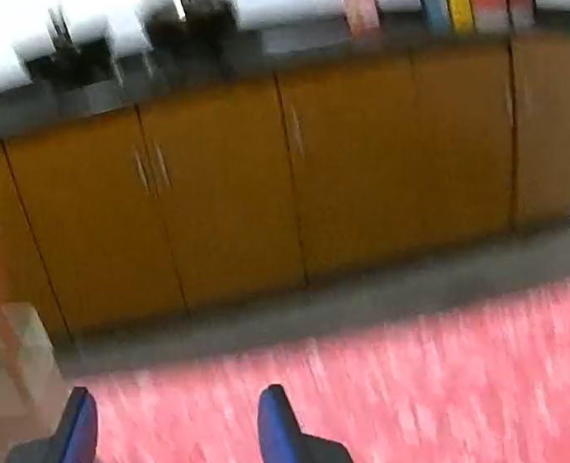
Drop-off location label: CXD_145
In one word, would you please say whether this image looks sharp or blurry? Blurry
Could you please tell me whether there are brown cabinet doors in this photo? Yes, there are.
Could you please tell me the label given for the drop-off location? The drop-off location label is CXD_145.
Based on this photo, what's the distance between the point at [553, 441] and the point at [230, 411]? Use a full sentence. Going straight from the point at [553, 441] to the point at [230, 411] covers 25 cm.
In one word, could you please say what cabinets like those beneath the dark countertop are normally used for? Storage
